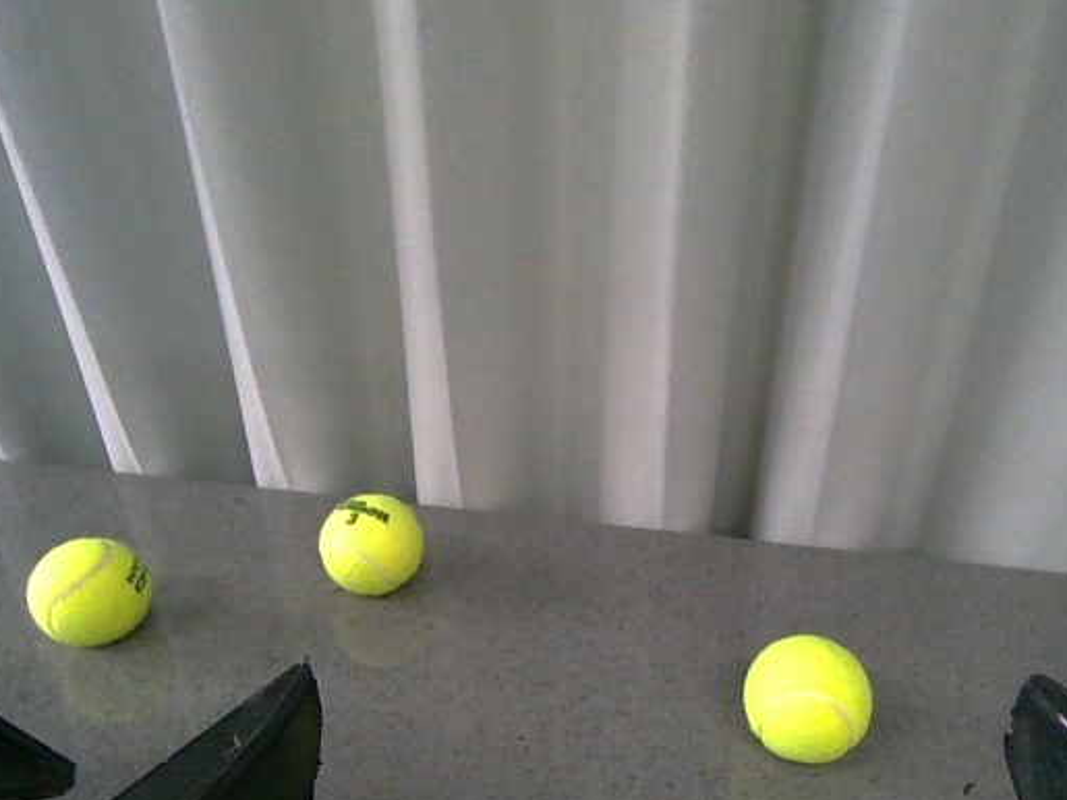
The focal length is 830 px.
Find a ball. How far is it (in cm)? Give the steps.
Position in the image: (92, 589)
Opposite edges: (49, 551), (129, 632)
Span in the image = sqrt((129 - 49)**2 + (632 - 551)**2) = 114 px
Physical span ~ 6.8 cm
Distance from the camera = focal length * physical span / span in the image = 830 * 6.8 / 114 = 49.5 cm
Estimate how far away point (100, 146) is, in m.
0.57
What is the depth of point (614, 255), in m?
0.56
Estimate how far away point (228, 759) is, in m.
0.08
